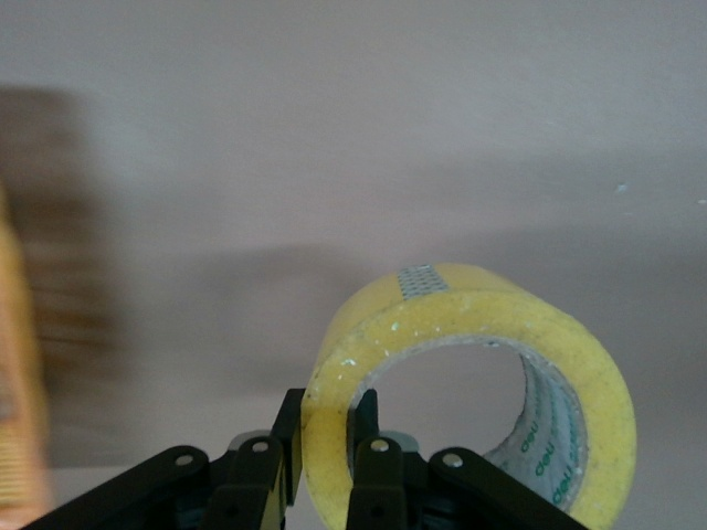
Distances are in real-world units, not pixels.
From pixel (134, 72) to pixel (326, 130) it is 0.13 meters.
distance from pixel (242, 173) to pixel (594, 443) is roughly 0.26 meters
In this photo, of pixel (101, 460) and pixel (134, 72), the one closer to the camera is pixel (134, 72).
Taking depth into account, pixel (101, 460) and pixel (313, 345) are 0.19 meters apart.
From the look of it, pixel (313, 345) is 0.33 meters from the camera.
